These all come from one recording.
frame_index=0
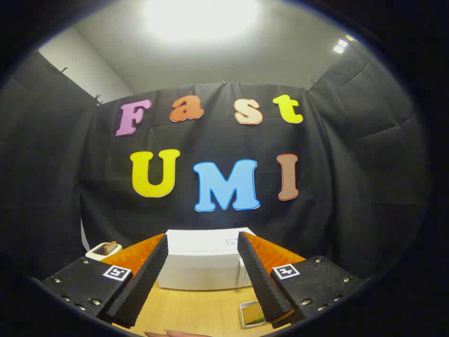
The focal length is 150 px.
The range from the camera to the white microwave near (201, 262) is 39.0 cm.
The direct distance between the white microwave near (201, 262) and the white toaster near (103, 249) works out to 46.4 cm.
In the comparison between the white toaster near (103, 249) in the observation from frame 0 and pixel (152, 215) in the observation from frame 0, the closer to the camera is the white toaster near (103, 249) in the observation from frame 0.
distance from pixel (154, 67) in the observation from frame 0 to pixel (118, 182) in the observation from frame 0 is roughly 198.2 cm
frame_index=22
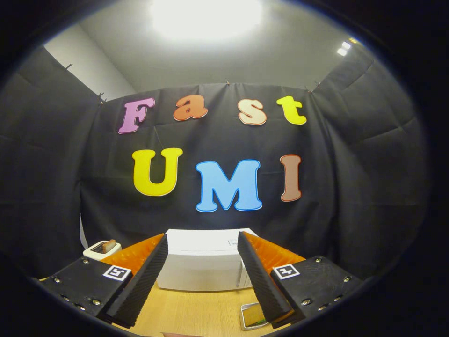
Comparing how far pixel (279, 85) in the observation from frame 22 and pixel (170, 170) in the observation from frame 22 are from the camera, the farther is pixel (279, 85) in the observation from frame 22.
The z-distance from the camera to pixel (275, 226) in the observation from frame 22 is 76.5 cm.
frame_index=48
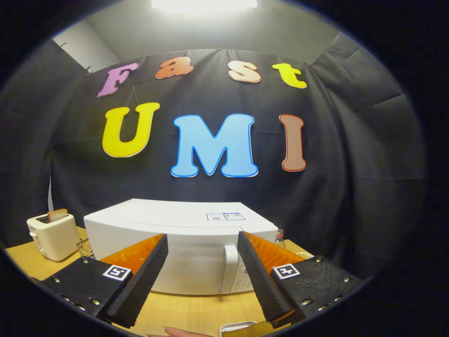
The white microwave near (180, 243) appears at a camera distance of 22.0 cm.
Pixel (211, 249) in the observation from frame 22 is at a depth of 45.1 cm.
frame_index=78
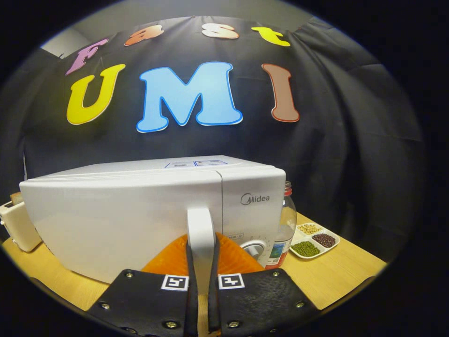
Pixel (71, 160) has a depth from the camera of 37.7 cm.
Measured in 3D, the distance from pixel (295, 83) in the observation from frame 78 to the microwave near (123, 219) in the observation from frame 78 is 74.2 cm.
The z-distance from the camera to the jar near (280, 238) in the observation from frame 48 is 30.0 cm.
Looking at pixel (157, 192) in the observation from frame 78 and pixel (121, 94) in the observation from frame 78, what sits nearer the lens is pixel (157, 192) in the observation from frame 78.
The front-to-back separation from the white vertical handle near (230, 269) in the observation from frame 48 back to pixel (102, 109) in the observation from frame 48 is 36.3 cm.
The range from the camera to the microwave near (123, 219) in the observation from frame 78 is 11.0 cm.
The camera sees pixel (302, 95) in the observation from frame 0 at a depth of 101.1 cm.
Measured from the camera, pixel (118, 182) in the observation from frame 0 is 74.2 cm away.
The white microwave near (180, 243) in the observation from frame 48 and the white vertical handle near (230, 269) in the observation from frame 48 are 10.3 cm apart.
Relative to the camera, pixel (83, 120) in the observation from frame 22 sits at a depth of 71.3 cm.
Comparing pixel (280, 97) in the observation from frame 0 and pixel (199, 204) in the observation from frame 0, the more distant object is pixel (280, 97) in the observation from frame 0.
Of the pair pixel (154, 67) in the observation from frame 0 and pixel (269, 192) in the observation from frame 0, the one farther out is pixel (154, 67) in the observation from frame 0.
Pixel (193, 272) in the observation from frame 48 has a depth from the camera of 22.0 cm.
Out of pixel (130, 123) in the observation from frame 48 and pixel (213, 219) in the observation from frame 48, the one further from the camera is pixel (130, 123) in the observation from frame 48.
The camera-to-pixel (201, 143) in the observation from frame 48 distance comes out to 59.3 cm.
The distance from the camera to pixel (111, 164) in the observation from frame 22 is 75.6 cm.
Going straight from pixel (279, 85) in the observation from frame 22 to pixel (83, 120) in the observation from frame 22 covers 156.4 cm.
